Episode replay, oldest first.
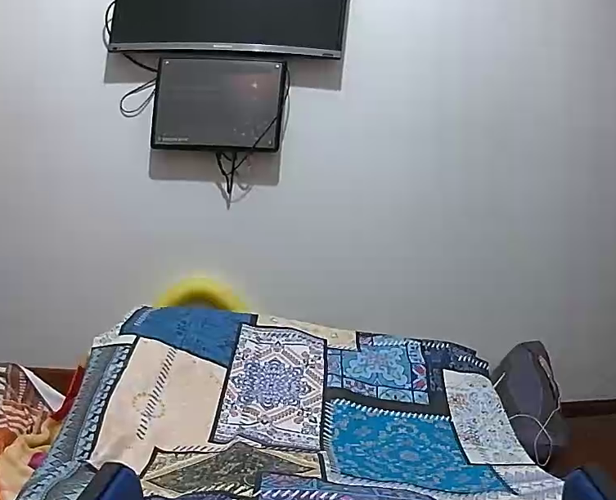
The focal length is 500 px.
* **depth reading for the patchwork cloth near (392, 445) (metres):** 0.74
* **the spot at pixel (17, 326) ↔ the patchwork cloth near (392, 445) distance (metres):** 1.45
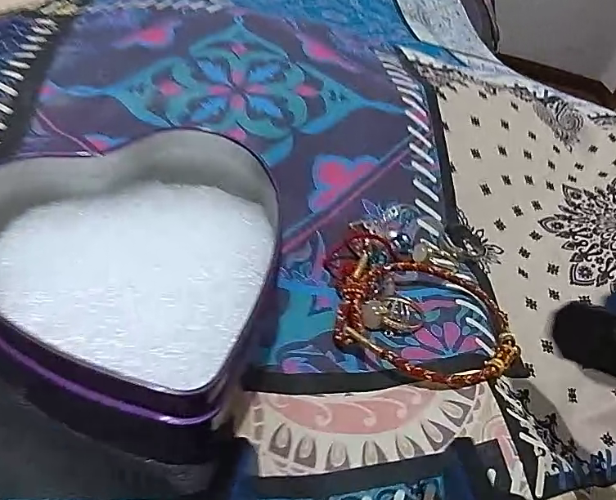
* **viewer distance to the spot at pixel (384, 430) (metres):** 0.14
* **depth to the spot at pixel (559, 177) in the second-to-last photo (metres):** 1.70
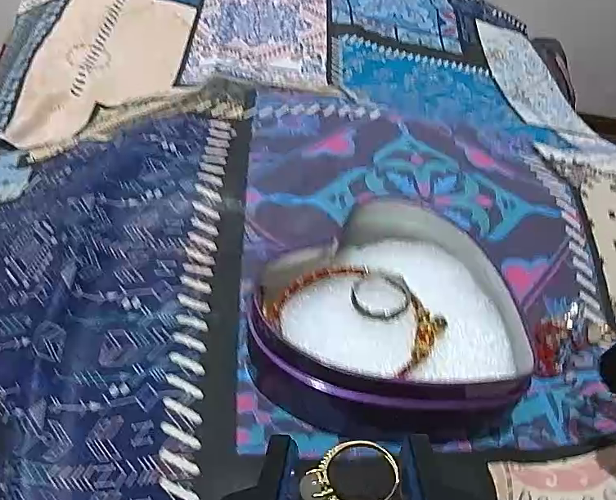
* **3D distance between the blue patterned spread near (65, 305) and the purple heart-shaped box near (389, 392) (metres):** 0.14
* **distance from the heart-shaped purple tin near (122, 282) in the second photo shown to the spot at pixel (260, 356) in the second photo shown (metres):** 0.05
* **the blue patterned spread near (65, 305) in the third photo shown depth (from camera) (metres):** 0.20
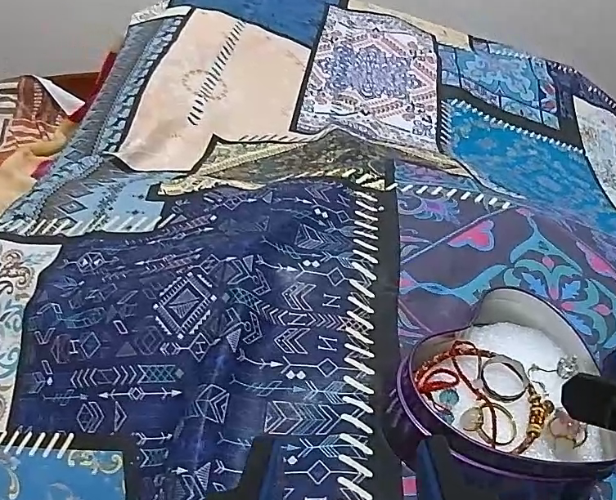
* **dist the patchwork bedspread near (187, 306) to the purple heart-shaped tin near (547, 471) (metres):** 0.18
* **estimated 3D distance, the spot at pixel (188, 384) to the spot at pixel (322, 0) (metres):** 0.68
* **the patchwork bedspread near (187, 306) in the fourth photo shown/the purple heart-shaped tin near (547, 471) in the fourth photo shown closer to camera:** purple heart-shaped tin
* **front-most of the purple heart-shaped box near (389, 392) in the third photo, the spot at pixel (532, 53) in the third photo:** purple heart-shaped box near (389, 392) in the third photo
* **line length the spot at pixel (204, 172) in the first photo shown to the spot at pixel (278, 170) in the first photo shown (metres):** 0.24
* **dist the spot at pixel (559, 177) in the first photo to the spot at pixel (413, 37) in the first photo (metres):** 0.74
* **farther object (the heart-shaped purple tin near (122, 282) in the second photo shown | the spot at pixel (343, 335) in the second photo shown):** spot at pixel (343, 335) in the second photo shown
